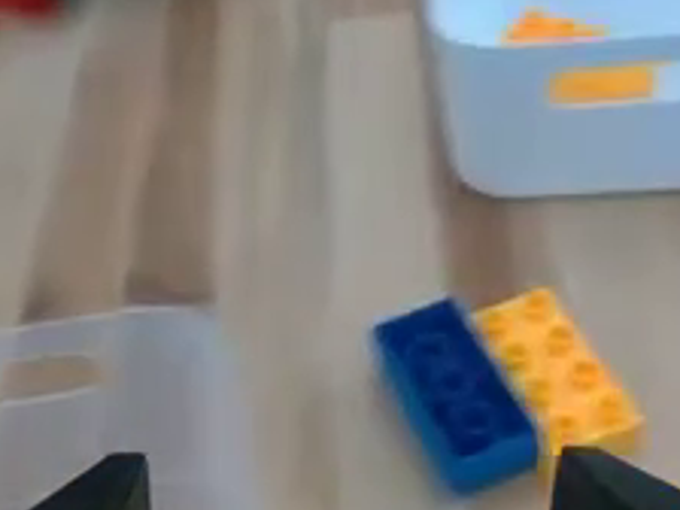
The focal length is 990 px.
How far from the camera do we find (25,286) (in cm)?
42.0

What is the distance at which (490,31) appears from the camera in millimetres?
503

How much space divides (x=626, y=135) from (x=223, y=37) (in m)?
0.227

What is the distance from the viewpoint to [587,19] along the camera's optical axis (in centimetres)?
49.5

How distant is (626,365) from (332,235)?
0.434 ft

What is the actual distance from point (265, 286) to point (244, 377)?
0.153ft

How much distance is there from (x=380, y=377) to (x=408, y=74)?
0.604 ft

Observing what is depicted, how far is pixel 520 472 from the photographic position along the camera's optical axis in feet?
1.105

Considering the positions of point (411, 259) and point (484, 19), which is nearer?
point (411, 259)

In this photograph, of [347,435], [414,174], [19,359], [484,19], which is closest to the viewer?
[347,435]

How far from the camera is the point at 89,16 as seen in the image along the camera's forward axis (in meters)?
0.559

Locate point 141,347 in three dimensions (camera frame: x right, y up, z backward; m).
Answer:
(-0.081, -0.038, -0.392)

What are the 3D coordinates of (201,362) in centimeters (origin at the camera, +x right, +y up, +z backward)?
(-5.5, -4.3, -38.3)

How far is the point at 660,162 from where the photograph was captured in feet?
1.353

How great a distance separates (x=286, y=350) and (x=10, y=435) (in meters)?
0.112

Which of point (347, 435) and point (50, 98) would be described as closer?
point (347, 435)

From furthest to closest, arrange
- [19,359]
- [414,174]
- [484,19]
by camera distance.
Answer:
1. [484,19]
2. [414,174]
3. [19,359]

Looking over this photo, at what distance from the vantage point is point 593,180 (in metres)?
0.420

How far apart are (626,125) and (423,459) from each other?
158 mm

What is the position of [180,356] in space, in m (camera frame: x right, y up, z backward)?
(-0.064, -0.041, -0.386)

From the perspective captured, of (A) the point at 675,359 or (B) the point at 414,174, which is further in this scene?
(B) the point at 414,174

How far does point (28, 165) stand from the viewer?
477mm

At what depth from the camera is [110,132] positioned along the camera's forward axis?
19.17 inches
